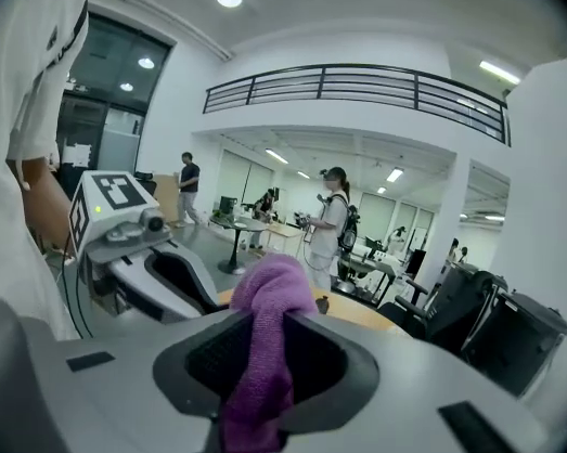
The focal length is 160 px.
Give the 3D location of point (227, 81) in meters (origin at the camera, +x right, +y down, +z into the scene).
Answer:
(-1.253, -3.415, 2.973)

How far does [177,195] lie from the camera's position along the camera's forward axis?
3.572m

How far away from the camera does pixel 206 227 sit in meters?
4.200

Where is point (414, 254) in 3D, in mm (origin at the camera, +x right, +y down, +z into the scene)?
(2224, 453, 2372)

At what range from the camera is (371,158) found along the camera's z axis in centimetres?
316.1

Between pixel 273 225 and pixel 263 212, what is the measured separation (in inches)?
17.23

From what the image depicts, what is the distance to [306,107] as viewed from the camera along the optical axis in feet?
7.260

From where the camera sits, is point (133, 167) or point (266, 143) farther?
point (266, 143)

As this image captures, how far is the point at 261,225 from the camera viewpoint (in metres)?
2.215

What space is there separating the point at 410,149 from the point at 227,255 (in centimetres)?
372.5

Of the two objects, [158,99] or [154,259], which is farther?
[158,99]

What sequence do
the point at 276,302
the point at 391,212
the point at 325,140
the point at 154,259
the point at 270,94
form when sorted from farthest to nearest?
the point at 391,212 > the point at 325,140 > the point at 270,94 > the point at 154,259 > the point at 276,302

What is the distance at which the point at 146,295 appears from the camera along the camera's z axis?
101 millimetres

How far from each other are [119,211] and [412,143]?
8.986 feet

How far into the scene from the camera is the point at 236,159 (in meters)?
5.105

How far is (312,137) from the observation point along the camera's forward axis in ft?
10.248

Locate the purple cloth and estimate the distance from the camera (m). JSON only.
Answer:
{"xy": [272, 285], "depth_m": 0.104}

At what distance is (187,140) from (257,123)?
2032 mm
